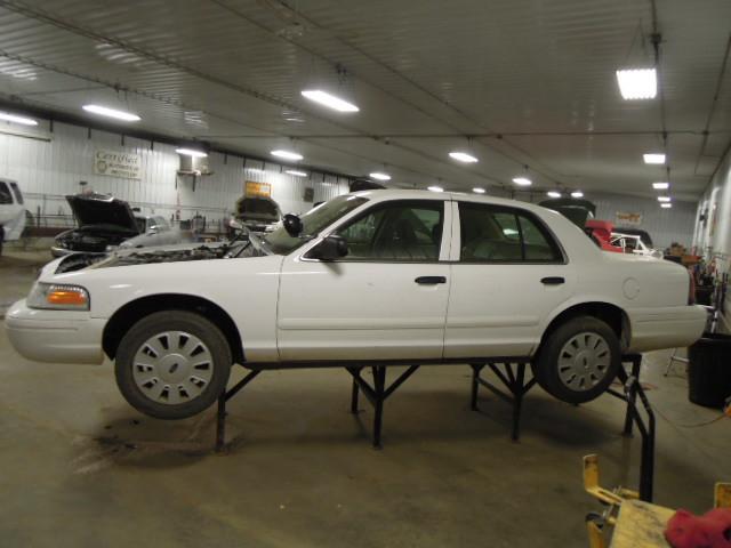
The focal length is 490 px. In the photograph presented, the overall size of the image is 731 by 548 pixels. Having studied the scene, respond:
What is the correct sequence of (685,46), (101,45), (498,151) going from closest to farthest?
1. (685,46)
2. (101,45)
3. (498,151)

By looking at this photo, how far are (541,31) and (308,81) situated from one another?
4303 millimetres

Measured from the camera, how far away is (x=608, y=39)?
235 inches

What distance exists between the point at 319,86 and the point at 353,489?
7.68 metres

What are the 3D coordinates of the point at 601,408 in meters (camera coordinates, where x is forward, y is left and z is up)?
(4.49, -2.15, -1.22)

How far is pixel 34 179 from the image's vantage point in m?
13.7

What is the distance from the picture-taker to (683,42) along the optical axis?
5.90 m

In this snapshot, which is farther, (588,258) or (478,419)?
(478,419)

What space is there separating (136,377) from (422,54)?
19.7 ft

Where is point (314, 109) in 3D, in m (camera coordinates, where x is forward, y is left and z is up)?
(11.09, 1.14, 3.71)

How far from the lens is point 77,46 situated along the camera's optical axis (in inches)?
309

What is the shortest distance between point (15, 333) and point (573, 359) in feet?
11.4

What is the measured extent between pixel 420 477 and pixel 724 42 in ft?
20.4

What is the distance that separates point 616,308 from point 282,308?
2.41 metres

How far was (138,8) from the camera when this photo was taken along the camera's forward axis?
614cm

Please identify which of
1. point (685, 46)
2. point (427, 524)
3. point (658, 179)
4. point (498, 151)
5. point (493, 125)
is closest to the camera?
point (427, 524)

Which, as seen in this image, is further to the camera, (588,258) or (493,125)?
(493,125)

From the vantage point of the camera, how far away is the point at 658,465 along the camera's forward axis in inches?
134

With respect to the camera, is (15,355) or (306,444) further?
(15,355)

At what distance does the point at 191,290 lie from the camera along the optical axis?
281 centimetres

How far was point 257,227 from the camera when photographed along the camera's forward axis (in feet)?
33.8

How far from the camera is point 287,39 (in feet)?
22.2

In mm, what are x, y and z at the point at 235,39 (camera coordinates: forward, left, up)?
(6996, 1837, 3327)
